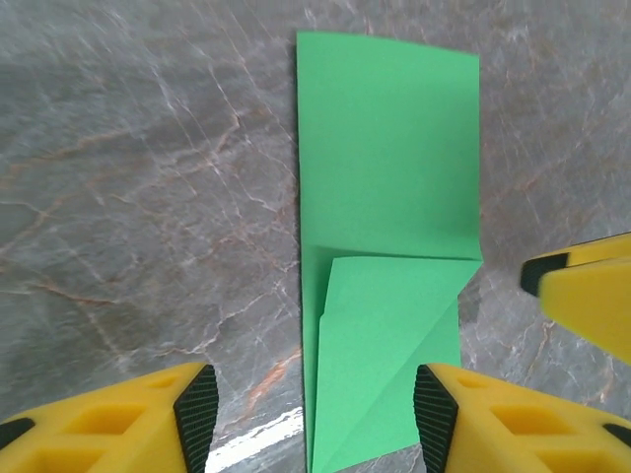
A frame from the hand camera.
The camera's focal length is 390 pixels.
**Let me know the depth of the paper @ (389, 148).
A: 86 millimeters B: 193 millimeters C: 58 millimeters D: 129 millimeters**
B: 193 millimeters

**Compared with point (503, 182), is point (364, 90) farther from the camera?
A: Yes B: No**
B: No

**Work out how far the paper @ (389, 148) is from point (627, 225).
A: 245 millimeters B: 162 millimeters**
A: 245 millimeters

**I'd like the distance from the camera to point (627, 225).
A: 145 millimeters B: 307 millimeters**
B: 307 millimeters

**in the picture how much farther away point (474, 152) is than point (44, 50)
A: 68 millimeters B: 97 millimeters**
B: 97 millimeters

**What's the distance from my viewpoint to point (290, 42)?
A: 503 millimeters B: 171 millimeters C: 293 millimeters**
B: 171 millimeters

**How far apart are point (290, 42) and point (413, 377) in real space, point to point?
A: 166 millimeters B: 104 millimeters**
A: 166 millimeters

